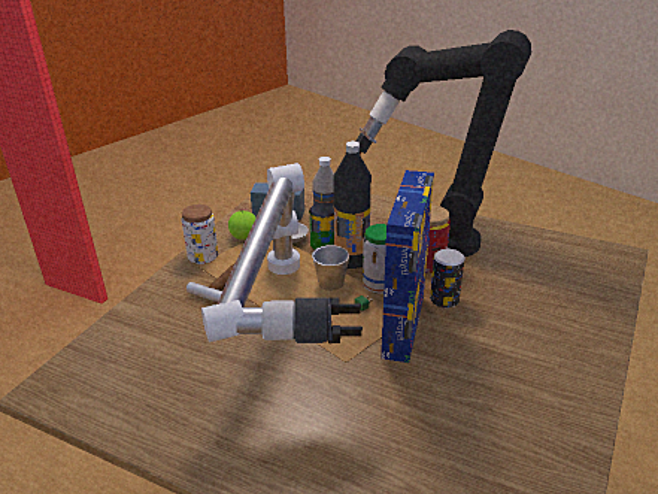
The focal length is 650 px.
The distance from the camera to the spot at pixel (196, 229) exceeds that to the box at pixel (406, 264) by 0.38 metres.
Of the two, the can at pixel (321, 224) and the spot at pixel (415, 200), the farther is the can at pixel (321, 224).
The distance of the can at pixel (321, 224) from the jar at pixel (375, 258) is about 0.22 metres.
